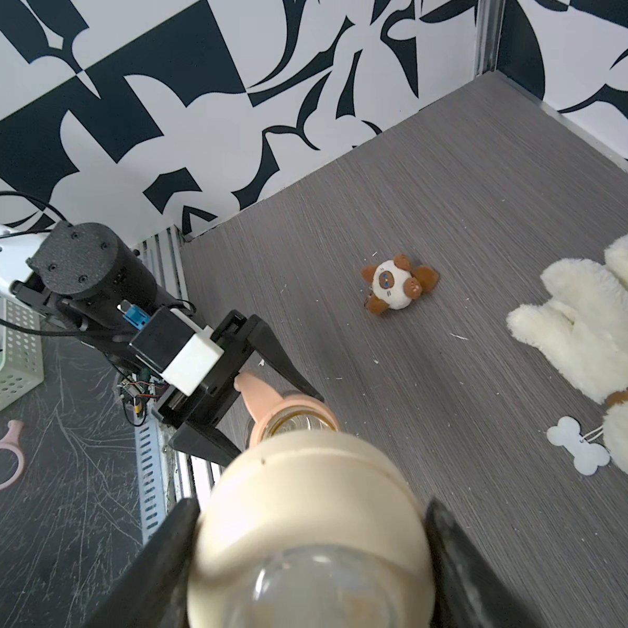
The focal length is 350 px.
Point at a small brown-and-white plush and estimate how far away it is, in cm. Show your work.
Location: (399, 282)
Opposite edges: (372, 291), (434, 270)
Span in the image = √((434 − 372)² + (291 − 270)²) = 65 px
True span ≈ 10.0 cm
Depth = focal length × true span / span in the image = 350 × 10.0 / 65 = 53.8 cm
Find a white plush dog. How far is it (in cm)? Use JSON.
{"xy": [618, 325], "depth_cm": 33.0}
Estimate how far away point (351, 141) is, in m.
0.759
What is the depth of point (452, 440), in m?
0.429
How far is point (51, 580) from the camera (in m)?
0.489
